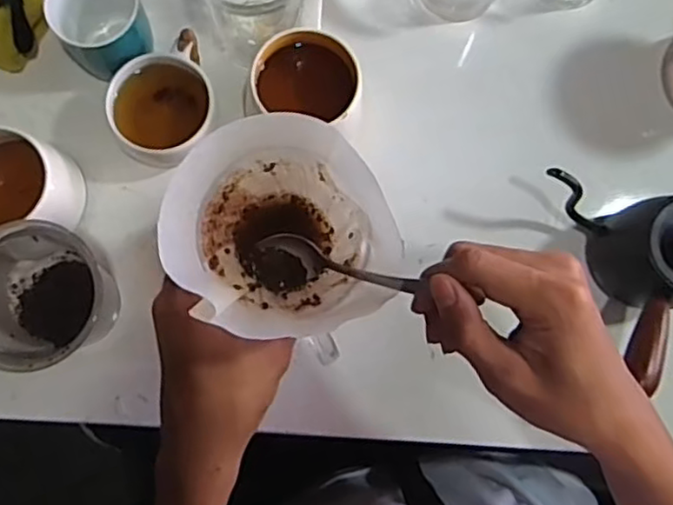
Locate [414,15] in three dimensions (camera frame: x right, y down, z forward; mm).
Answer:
(64, -198, 543)

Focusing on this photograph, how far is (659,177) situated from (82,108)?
470 mm

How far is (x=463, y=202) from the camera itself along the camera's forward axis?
0.533 meters

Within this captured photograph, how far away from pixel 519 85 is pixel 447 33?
7.3cm

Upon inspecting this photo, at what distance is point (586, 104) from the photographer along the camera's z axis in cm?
56.2

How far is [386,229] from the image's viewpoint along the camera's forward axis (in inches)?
13.43

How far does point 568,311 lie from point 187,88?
33.6cm

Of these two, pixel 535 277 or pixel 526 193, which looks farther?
pixel 526 193

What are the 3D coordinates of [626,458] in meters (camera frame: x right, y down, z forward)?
(0.134, 0.095, 0.327)

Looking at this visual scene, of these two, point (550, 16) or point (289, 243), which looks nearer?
point (289, 243)

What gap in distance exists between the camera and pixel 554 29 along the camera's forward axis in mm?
551

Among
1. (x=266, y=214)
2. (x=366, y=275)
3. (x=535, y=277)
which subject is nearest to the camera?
(x=535, y=277)

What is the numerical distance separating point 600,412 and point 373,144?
0.277 m

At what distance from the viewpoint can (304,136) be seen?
350mm

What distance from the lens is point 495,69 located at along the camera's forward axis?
0.549 m

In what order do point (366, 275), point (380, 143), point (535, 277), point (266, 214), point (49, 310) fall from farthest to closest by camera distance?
point (380, 143) → point (49, 310) → point (266, 214) → point (366, 275) → point (535, 277)

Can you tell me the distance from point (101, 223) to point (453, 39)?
322 mm

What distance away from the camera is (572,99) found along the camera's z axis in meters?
0.558

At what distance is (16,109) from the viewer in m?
0.518

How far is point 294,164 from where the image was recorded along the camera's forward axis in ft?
1.204

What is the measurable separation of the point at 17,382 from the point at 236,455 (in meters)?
0.218

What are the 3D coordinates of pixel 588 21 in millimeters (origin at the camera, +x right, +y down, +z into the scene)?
(208, -193, 551)

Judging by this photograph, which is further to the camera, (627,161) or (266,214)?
(627,161)
